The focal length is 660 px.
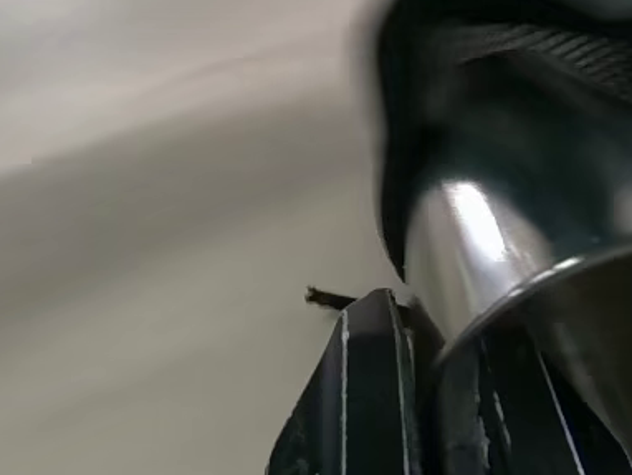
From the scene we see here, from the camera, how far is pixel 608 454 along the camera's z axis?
0.059 meters

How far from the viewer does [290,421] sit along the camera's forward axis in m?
0.067

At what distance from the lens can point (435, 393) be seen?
0.067 m

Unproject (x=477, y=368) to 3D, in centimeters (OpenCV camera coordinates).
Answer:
(1.7, 1.4, 6.6)

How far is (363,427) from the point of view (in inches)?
2.41

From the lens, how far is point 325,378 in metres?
0.069

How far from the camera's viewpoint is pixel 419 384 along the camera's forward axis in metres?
0.069

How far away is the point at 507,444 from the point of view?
5.9 cm

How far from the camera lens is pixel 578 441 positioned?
0.203 ft

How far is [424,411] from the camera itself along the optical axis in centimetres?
6.6
